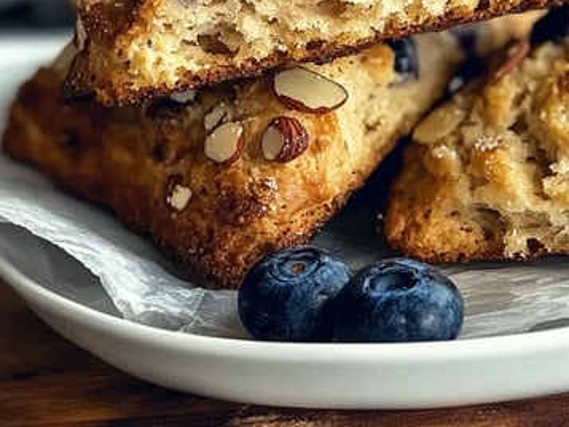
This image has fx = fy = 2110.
the spot at [384, 90]–the whole blueberry at [397, 305] distance (centimetres) = 5.7
viewer distance to the whole blueberry at [397, 305] (centimetres) = 29.3
the spot at [560, 303] to the spot at [494, 166] dist (centimetres) = 2.9
the spot at [349, 69] camera depth (centimetres) = 33.6
the spot at [384, 90] depth from viewpoint (centimetres) = 34.2
